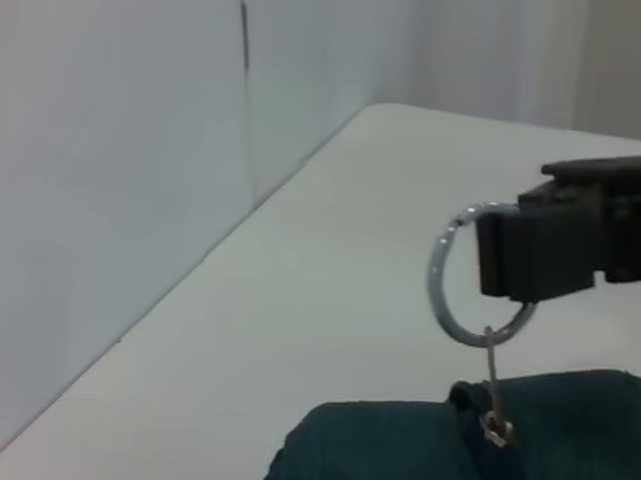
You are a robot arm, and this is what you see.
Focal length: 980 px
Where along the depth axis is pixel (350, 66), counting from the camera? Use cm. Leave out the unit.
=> 81.1
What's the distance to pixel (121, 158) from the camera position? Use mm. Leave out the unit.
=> 543
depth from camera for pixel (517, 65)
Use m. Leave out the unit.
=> 1.325
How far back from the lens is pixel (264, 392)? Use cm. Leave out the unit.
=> 54.2
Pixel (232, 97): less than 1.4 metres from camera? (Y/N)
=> Y.
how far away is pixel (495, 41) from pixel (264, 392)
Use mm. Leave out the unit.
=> 766
